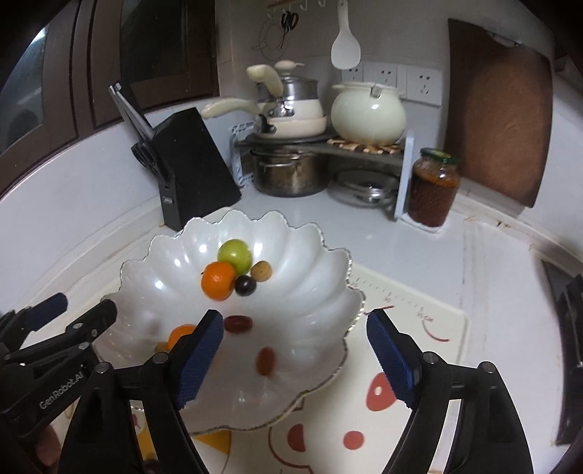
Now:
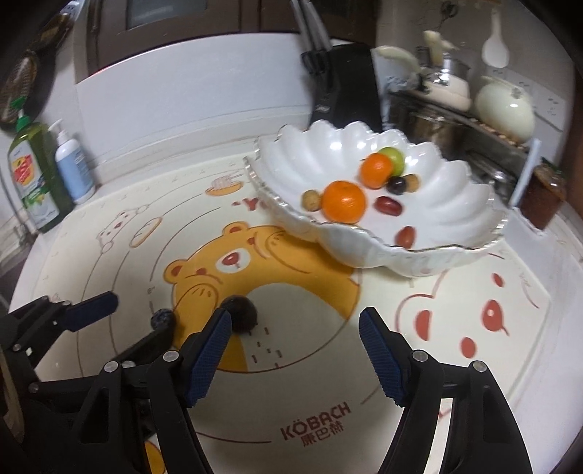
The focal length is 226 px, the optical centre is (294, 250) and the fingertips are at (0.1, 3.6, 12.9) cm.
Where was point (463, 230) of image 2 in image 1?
[325, 317]
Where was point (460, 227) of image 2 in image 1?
[322, 313]
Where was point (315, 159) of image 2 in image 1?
[164, 283]
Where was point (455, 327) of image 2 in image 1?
[335, 427]
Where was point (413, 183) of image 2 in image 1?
[263, 273]
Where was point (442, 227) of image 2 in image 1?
[303, 320]
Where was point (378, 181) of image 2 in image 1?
[223, 292]
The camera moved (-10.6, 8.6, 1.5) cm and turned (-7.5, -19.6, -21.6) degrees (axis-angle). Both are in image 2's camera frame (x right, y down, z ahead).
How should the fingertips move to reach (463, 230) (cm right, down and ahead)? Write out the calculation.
Same point in image 1: (325, 317)
Lens distortion: too large to triangulate
Estimated depth ≈ 19.9 cm
Right of the camera ≈ 18.8 cm
Down from the camera ≈ -2.3 cm
From the fingertips = (right, down, depth) − fingertips = (18.8, -2.3, 19.9) − (0.1, 3.6, 12.9) = (18.7, -5.9, 7.0) cm
Would closing now pinch that exact spot? no
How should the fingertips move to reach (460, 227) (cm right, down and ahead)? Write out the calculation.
Same point in image 1: (322, 313)
Lens distortion: too large to triangulate
Estimated depth ≈ 20.6 cm
Right of the camera ≈ 19.0 cm
Down from the camera ≈ -2.7 cm
From the fingertips = (right, down, depth) − fingertips = (19.0, -2.7, 20.6) − (0.1, 3.6, 12.9) = (18.9, -6.3, 7.7) cm
Would closing now pinch that exact spot? no
